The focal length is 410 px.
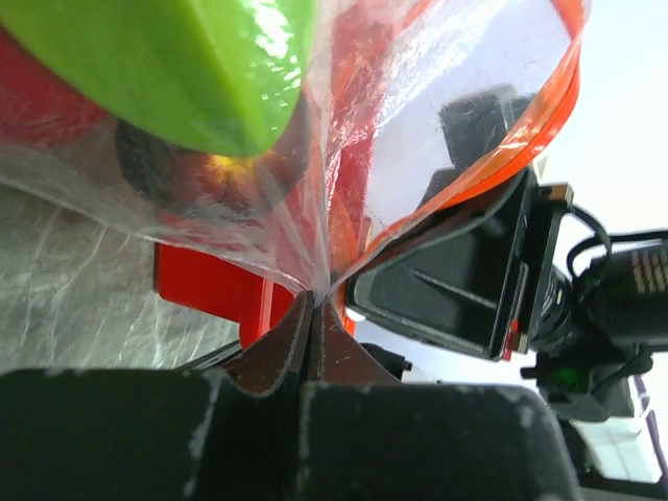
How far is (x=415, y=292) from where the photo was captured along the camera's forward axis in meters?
0.18

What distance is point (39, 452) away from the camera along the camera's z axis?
0.097 feet

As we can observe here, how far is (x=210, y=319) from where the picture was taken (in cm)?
32.6

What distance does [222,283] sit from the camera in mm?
226

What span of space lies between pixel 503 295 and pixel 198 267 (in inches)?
6.35

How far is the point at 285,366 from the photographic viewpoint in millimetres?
82

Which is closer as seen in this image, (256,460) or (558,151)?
(256,460)

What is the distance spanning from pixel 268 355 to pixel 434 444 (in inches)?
2.44

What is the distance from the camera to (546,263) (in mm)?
201

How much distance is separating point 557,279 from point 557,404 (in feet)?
0.37

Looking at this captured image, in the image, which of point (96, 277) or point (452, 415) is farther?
point (96, 277)

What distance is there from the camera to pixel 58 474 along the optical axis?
0.03 meters

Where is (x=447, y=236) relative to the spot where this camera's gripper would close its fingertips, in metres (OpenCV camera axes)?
(0.057, -0.025, 0.034)

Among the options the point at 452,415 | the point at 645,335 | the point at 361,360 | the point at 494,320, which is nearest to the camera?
the point at 452,415

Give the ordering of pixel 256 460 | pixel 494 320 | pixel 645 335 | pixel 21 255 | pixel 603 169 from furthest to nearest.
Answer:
1. pixel 603 169
2. pixel 645 335
3. pixel 494 320
4. pixel 21 255
5. pixel 256 460

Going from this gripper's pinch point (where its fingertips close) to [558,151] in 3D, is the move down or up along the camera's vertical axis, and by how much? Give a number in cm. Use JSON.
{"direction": "up", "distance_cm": 19.7}

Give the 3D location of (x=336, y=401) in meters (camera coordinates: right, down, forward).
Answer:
(0.000, 0.012, 0.032)

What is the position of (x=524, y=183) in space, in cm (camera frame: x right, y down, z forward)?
(9.6, -3.5, 20.3)

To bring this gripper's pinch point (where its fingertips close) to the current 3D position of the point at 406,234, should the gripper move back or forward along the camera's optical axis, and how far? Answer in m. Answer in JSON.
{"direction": "forward", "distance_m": 0.038}

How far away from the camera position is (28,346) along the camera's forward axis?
172 millimetres

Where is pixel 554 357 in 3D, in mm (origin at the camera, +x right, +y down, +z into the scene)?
(156, 73, 283)

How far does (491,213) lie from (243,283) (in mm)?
130

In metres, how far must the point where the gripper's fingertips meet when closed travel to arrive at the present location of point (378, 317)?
0.03

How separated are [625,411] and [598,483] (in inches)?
7.32

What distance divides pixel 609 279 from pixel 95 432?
270mm

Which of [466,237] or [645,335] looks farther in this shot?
[645,335]

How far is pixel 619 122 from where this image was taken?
69.3 centimetres
